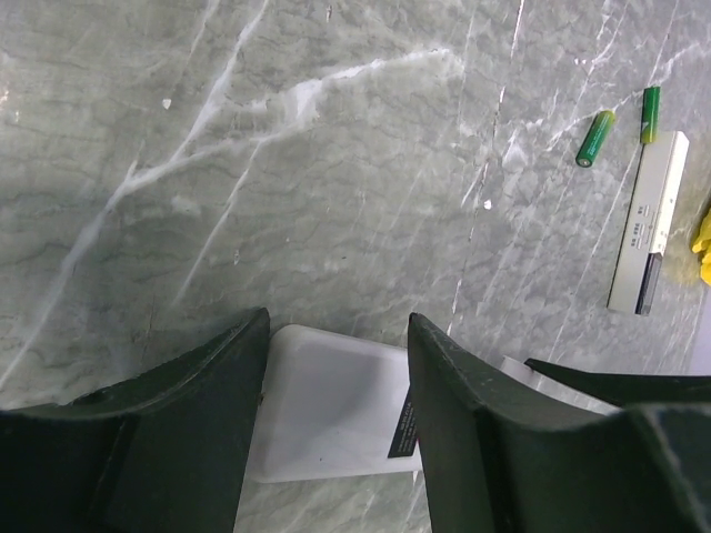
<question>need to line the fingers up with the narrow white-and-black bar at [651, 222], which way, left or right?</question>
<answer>Right, I think.</answer>
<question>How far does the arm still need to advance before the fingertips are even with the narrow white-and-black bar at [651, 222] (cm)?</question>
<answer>The narrow white-and-black bar at [651, 222] is 17 centimetres ahead.</answer>
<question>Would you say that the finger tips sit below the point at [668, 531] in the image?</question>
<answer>No.</answer>
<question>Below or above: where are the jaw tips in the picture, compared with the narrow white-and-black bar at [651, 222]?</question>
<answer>In the picture, the jaw tips are below the narrow white-and-black bar at [651, 222].</answer>
